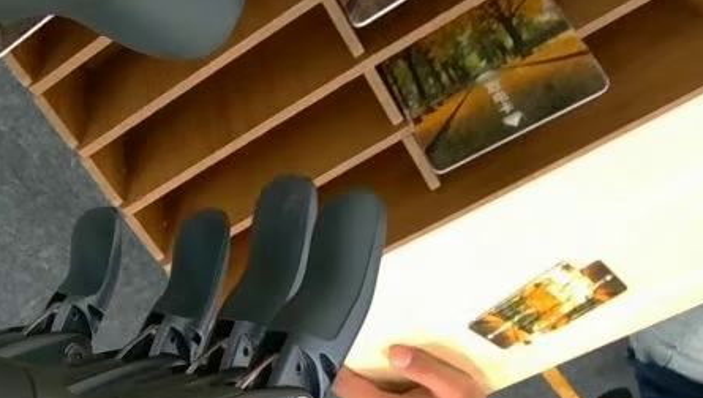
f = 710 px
Prompt: distance camera point (550, 97)
A) 0.346 m B) 0.223 m C) 0.537 m
Response: B

Prompt: Please report the distance between the lens and point (421, 367).
A) 0.543 m B) 0.846 m C) 1.318 m D) 2.054 m
Response: A

Prompt: What's the distance to point (296, 160) from the camera position?
A) 0.257 m B) 0.424 m
Response: A

Prompt: How far does the cards at (515, 71) lie from the point of view of this shot?
A) 0.440 m B) 0.230 m C) 0.840 m D) 1.603 m
Response: B

Prompt: Distance, point (160, 220) to the cards at (515, 71)?
A) 0.133 m B) 0.272 m C) 0.555 m
Response: A

Prompt: Depth to point (165, 73), please.
A) 0.066 m B) 0.125 m C) 0.237 m D) 0.034 m
Response: C

Prompt: Compute the depth of point (160, 220) in camera coordinates.
A) 0.260 m B) 0.140 m
Response: A

Prompt: How far into the scene is point (191, 183), counting from the camera?
A) 0.271 m B) 0.130 m
Response: A

